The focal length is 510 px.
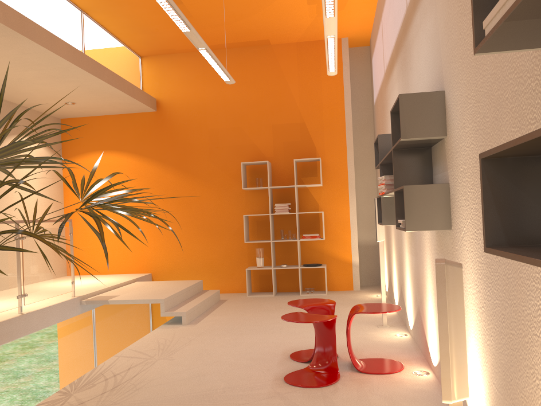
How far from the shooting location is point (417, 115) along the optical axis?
9.58ft

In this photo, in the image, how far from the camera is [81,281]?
7.43 meters

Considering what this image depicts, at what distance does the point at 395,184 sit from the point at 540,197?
6.76ft

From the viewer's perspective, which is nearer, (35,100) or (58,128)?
(35,100)

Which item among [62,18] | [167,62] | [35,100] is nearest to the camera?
[62,18]

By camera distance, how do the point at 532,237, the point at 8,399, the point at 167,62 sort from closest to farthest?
1. the point at 532,237
2. the point at 8,399
3. the point at 167,62

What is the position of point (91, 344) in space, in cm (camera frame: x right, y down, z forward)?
(-218, 172, 615)

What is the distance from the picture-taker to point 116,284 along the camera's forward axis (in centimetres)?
689

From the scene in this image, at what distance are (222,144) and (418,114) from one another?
5.36 metres

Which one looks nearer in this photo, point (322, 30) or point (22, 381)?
point (22, 381)

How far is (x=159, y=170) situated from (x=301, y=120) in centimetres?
240

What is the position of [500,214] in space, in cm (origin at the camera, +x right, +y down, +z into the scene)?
(61, 3, 135)

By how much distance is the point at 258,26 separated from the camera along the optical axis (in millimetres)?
7155

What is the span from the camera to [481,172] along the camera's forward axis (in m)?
1.36

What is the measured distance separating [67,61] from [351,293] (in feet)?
15.8

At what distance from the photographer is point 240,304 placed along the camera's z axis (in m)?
6.87

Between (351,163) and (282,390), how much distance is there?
15.9 ft

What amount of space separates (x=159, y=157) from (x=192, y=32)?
12.8ft

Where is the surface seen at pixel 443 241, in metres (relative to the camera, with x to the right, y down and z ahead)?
(1.06, 0.23, 3.11)

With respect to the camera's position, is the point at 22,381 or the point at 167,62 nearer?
the point at 22,381

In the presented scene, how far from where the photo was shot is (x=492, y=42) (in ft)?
4.17

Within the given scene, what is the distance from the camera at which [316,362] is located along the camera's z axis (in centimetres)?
381

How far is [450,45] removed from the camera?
2.73 meters
